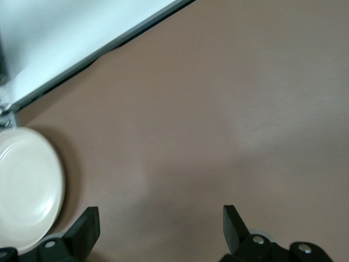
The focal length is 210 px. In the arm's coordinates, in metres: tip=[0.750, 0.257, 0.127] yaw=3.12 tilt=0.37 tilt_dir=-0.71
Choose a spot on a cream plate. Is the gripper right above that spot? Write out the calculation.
Cream plate: pixel (21, 185)
Going straight down, the gripper lands at: (195, 186)
Offset right in the image ~ -0.307 m
Offset up in the image ~ -0.008 m
Image right, in the arm's axes = (cos(yaw), sin(yaw)) = (cos(3.12), sin(3.12)) = (-1.000, 0.022)
Image up, in the arm's axes = (-sin(yaw), cos(yaw)) = (-0.022, -1.000)
Move = offset right * image right + offset up * image up = -0.307 * (-1.000, 0.022) + (-0.008) * (-0.022, -1.000) = (0.307, 0.001) m
Goal = tip + move = (0.750, 0.257) + (0.307, 0.001) = (1.057, 0.258) m
Length of the move = sqrt(0.307**2 + 0.001**2) = 0.307 m
Lined up (within 0.02 m)? 0.307 >= 0.02, so no
